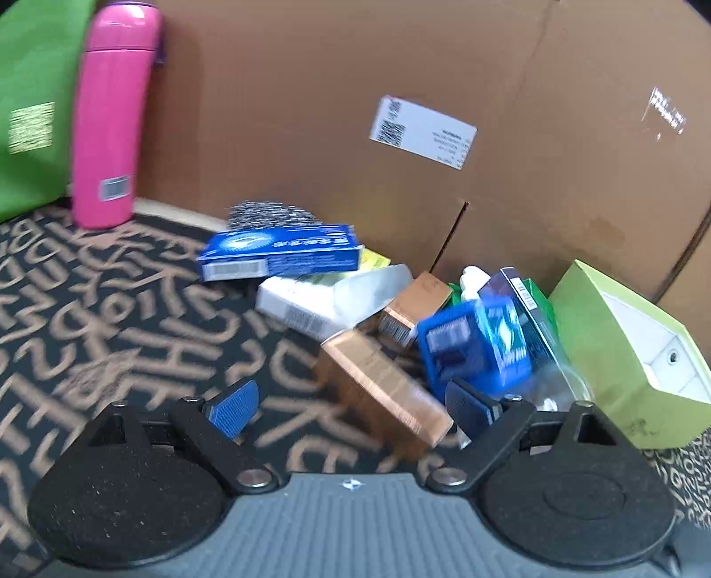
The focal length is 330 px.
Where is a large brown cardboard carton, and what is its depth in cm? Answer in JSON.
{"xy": [396, 410], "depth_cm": 16.1}
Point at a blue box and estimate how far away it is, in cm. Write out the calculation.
Position in the image: (305, 249)
Edge pixels: (197, 258), (361, 245)
Size in the image = √((361 − 197)² + (258 − 245)²) = 165 px
Real size ≈ 11.2 cm
Distance = focal length × real size ÷ size in the image = 330 × 11.2 ÷ 165 = 22.4 cm
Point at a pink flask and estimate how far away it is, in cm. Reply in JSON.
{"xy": [102, 149], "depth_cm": 18.8}
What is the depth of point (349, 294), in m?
0.232
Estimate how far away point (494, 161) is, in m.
0.245
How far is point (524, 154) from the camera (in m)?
0.238
